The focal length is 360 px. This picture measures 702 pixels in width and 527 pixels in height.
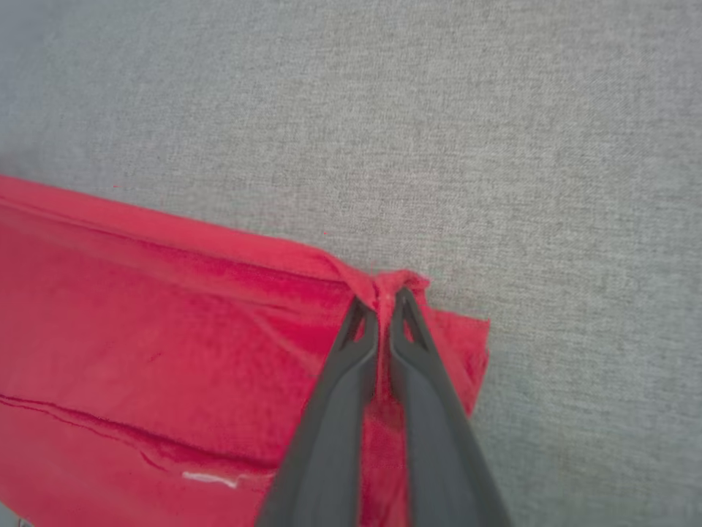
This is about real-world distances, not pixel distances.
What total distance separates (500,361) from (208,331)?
127 millimetres

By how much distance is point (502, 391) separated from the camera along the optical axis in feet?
0.408

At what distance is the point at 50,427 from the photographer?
19.7cm

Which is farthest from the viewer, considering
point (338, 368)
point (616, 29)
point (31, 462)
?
point (31, 462)

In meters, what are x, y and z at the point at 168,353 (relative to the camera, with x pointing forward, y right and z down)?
(0.175, -0.087, 0.043)

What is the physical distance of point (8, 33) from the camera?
12.14 inches

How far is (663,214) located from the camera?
0.379 ft

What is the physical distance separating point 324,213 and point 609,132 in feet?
0.378

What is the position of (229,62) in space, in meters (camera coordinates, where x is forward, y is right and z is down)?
(0.197, -0.066, -0.110)

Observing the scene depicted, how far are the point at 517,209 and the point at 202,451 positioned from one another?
0.549ft

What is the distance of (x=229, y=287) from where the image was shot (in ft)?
0.543

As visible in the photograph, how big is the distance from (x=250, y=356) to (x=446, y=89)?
0.467 ft

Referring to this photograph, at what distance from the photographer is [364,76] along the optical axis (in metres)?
0.165

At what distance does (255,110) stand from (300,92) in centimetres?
2.5

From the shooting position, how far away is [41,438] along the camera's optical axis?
19.8 centimetres

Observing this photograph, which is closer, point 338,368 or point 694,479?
point 338,368

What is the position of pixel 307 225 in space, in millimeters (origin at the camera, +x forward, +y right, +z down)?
(161, -19, -17)

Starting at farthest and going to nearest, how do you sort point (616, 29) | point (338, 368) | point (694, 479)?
point (616, 29)
point (694, 479)
point (338, 368)

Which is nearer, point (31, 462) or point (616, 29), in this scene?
point (616, 29)

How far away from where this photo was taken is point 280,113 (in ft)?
0.580

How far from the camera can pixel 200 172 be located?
18.7 centimetres

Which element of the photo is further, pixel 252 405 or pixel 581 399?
pixel 252 405

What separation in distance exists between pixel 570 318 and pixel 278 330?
11.2 cm
